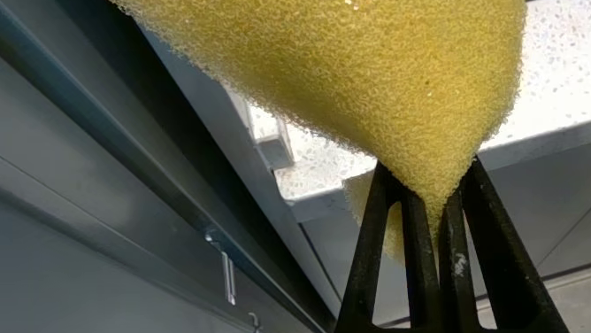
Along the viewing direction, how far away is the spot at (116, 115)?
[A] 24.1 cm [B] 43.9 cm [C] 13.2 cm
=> A
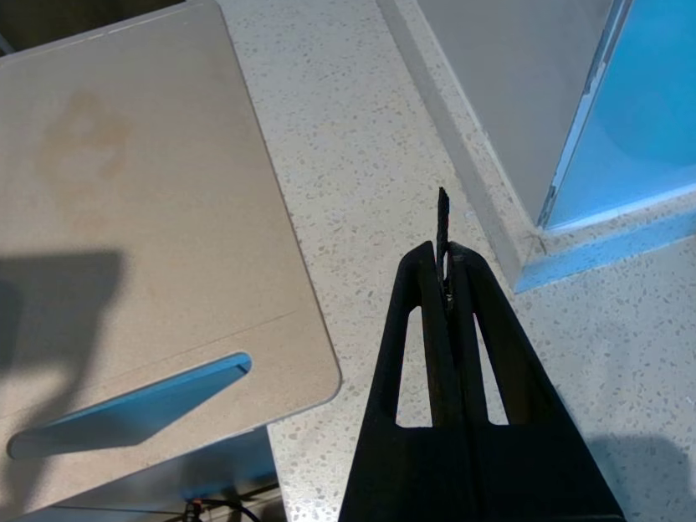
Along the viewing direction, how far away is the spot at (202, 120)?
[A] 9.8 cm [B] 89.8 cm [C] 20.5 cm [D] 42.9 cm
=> D
